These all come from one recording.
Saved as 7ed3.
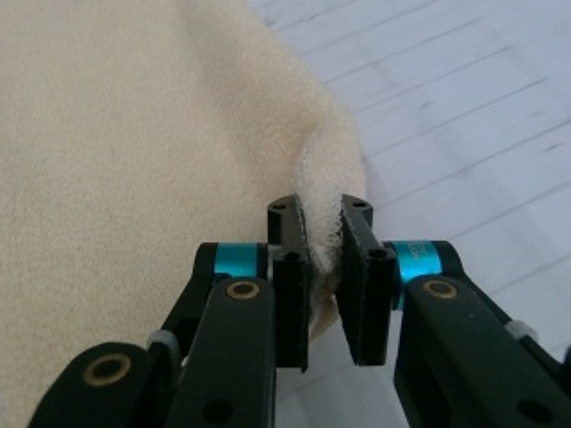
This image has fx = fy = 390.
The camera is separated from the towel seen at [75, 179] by thirteen centimetres.
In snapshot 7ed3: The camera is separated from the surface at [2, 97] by sixteen centimetres.
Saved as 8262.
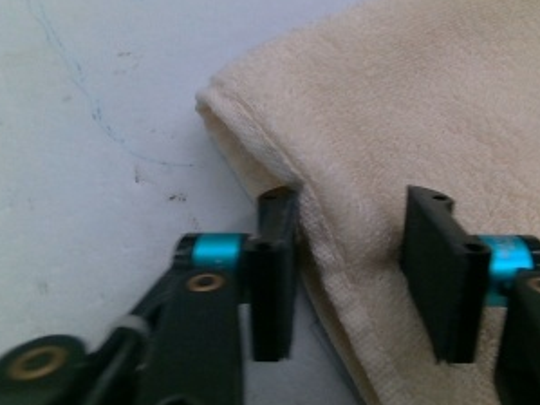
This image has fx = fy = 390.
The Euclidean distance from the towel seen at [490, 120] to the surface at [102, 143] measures thirteen centimetres.
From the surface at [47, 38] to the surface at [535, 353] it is eighteen centimetres.
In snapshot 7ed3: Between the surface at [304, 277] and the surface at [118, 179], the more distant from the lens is the surface at [118, 179].
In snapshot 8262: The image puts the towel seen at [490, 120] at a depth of twelve centimetres.
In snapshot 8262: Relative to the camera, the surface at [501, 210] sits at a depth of ten centimetres.
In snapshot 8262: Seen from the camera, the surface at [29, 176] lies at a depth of thirteen centimetres.
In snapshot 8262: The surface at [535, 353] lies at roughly six centimetres from the camera.
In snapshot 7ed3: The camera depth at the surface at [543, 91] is fifteen centimetres.
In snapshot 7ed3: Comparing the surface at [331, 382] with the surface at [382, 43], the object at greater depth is the surface at [382, 43].
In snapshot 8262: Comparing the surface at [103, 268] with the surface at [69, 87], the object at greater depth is the surface at [69, 87].
